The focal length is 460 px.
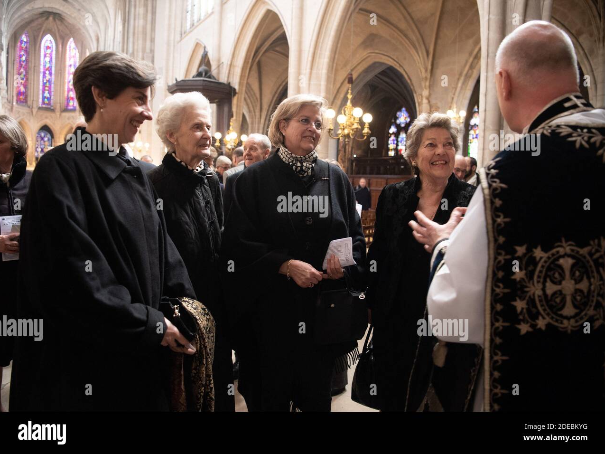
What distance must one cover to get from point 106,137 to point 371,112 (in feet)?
81.2

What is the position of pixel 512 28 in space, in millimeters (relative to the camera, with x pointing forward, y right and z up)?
(6901, 3176, 2999)

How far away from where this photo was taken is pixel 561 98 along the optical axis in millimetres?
1372

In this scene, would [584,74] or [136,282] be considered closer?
[136,282]

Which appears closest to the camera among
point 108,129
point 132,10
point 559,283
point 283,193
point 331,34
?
point 559,283

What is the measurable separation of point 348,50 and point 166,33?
887cm

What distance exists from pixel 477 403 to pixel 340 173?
1.30m

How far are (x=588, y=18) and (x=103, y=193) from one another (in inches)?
541

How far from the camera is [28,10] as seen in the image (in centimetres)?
3145

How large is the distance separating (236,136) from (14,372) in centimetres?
1350

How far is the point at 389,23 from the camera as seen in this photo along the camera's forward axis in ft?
50.7

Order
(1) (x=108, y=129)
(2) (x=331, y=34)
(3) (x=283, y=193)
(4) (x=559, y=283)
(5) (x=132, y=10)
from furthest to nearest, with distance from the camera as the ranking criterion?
(5) (x=132, y=10), (2) (x=331, y=34), (3) (x=283, y=193), (1) (x=108, y=129), (4) (x=559, y=283)

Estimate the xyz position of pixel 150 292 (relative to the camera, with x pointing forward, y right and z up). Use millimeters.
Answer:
(1528, -510, -219)

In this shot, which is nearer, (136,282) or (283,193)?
(136,282)

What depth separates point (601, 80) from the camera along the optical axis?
1118 cm

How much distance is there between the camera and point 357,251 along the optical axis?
7.61 feet

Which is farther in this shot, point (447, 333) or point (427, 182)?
point (427, 182)

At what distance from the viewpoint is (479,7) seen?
7.90 meters

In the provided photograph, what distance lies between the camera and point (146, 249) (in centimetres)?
155

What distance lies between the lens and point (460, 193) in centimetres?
219

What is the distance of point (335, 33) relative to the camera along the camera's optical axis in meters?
11.3

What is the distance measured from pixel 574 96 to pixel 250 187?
1.40 metres

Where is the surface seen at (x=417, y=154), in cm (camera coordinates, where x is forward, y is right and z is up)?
(230, 58, 36)
